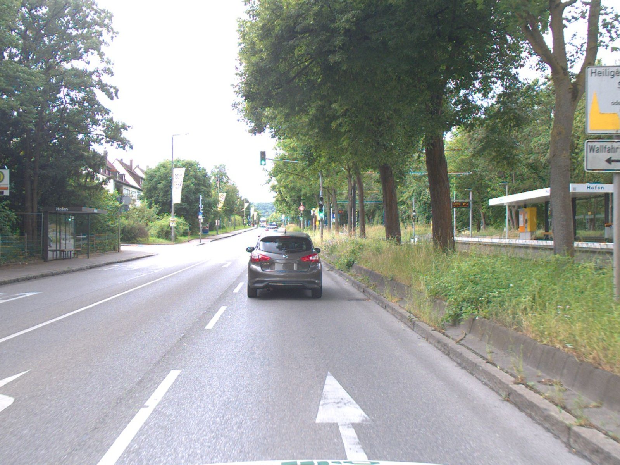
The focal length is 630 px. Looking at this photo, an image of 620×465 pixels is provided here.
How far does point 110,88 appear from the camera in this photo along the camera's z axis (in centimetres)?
2868

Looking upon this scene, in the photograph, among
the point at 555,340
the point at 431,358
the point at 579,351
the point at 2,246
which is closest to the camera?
the point at 579,351

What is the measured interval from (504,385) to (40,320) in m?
8.04

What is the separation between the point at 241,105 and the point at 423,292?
908 cm

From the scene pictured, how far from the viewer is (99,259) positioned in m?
33.7

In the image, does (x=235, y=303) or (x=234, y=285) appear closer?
(x=235, y=303)

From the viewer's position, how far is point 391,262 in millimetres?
14989

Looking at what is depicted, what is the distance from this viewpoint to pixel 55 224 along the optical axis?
3168cm

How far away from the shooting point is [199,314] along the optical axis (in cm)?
1146

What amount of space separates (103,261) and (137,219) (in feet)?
131

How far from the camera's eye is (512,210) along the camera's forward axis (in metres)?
58.8

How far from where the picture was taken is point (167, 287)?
17.1 metres

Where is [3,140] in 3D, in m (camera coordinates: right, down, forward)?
(-15.29, -4.40, 30.94)

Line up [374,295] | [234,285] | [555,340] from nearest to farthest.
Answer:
[555,340] < [374,295] < [234,285]

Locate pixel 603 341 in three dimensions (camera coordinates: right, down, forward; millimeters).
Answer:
(2535, 901, 5460)

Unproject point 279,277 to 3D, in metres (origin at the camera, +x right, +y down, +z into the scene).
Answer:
(-0.66, 0.95, 13.82)

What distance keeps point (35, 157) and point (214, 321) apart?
21774mm

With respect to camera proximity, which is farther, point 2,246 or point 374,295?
point 2,246

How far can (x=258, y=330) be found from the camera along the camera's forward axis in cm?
985

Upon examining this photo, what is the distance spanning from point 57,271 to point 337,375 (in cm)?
1973

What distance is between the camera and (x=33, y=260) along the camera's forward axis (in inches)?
1075

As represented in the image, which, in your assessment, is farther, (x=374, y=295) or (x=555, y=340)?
(x=374, y=295)

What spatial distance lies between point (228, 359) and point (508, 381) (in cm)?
328
